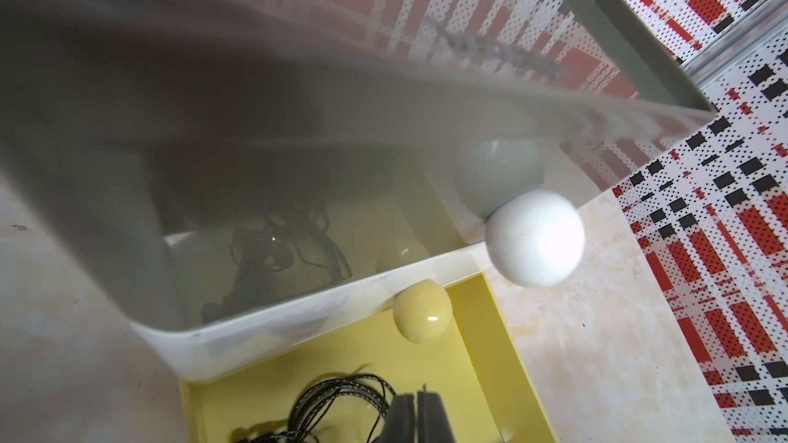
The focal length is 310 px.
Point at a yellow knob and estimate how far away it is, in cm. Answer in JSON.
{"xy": [423, 303], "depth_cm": 13.9}
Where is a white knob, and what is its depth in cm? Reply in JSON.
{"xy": [535, 231], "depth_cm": 8.2}
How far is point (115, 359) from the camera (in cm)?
17.0
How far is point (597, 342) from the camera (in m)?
0.367
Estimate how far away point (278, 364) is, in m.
0.200
